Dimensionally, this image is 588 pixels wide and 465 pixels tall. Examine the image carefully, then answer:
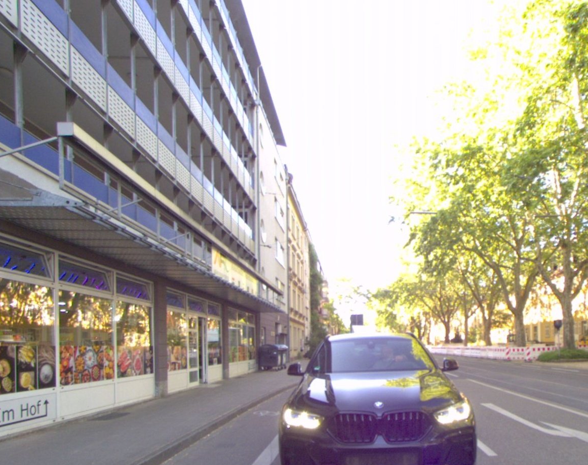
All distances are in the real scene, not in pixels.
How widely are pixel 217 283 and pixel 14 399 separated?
6.09 metres

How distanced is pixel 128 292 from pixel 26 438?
19.0 ft

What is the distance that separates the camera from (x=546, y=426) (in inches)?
294

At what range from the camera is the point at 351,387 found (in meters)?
5.09

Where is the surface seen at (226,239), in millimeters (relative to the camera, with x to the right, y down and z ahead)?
(-2806, 428, 21978)

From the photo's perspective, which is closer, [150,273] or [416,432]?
[416,432]

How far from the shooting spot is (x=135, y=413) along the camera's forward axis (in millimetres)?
10414

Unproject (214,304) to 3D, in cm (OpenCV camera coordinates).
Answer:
(-279, 269, 1772)

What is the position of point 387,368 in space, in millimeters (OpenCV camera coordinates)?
(1328, 1864, 6134)

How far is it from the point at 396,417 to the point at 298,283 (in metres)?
39.4

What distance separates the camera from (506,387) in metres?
14.0

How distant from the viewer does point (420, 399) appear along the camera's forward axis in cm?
419

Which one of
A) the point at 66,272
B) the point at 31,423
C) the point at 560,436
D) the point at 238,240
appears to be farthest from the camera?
the point at 238,240

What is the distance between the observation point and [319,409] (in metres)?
4.15

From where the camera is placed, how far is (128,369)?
428 inches

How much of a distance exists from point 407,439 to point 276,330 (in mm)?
26927

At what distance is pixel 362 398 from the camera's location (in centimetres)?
431

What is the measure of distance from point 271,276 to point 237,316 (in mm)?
8481

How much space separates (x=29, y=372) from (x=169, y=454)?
2.70 meters

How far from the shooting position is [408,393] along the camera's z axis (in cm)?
450

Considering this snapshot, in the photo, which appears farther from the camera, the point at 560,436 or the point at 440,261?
the point at 440,261

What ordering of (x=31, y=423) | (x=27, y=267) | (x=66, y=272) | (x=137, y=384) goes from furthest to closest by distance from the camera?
(x=137, y=384), (x=66, y=272), (x=27, y=267), (x=31, y=423)
